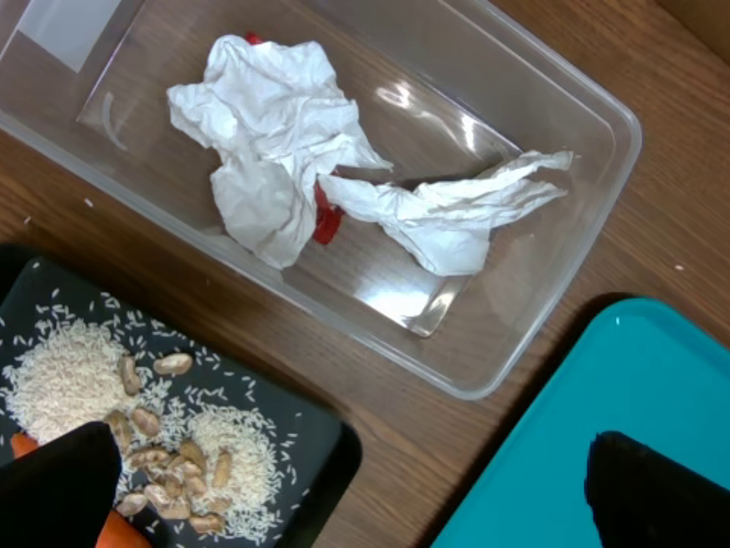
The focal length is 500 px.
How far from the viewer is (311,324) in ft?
1.170

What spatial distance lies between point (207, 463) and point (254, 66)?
26.6cm

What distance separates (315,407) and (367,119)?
20.9 cm

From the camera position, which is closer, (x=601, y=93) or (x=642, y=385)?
(x=601, y=93)

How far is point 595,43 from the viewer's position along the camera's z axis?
0.371 metres

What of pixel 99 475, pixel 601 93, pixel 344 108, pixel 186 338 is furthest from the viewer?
pixel 186 338

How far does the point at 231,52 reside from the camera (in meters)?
0.290

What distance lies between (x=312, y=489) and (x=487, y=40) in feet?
1.041

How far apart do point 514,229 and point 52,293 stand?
0.329 metres

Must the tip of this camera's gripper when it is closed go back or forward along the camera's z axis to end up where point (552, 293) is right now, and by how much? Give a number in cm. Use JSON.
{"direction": "forward", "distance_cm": 17.8}

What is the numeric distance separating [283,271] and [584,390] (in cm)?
25.0

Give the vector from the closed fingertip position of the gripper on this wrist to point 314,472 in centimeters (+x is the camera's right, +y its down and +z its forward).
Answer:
(-3.5, 11.1, 26.3)

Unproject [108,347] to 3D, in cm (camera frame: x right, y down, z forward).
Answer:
(-17.5, 5.0, 33.2)

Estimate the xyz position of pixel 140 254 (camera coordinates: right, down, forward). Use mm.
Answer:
(-155, -13, 337)

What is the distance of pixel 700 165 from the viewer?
390mm

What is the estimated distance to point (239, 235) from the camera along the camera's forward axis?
0.309 m

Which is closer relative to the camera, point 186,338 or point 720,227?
point 186,338

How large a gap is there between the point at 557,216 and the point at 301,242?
0.534 feet

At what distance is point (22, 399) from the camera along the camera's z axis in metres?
0.326

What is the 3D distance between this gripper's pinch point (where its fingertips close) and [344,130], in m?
0.249

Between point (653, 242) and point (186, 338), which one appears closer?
point (186, 338)

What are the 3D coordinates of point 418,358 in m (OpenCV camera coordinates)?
(0.040, 0.063, 0.367)

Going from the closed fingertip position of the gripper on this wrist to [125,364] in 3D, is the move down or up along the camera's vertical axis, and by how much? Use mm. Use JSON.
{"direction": "down", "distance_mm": 28}

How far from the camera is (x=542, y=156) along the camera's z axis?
1.056ft

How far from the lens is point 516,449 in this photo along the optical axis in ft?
1.253

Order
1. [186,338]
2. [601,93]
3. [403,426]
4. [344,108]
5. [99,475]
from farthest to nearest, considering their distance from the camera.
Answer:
[403,426], [186,338], [344,108], [601,93], [99,475]

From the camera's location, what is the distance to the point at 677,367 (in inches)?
15.58
